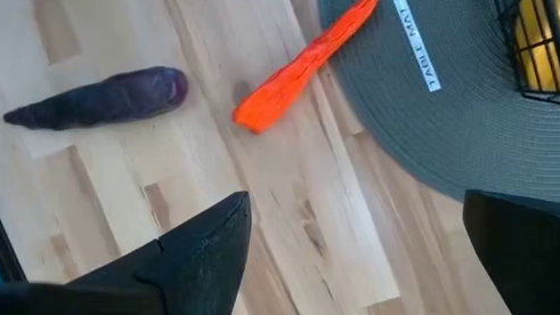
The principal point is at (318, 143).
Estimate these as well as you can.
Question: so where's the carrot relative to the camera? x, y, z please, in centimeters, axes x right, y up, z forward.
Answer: -5.1, 2.2, 28.3

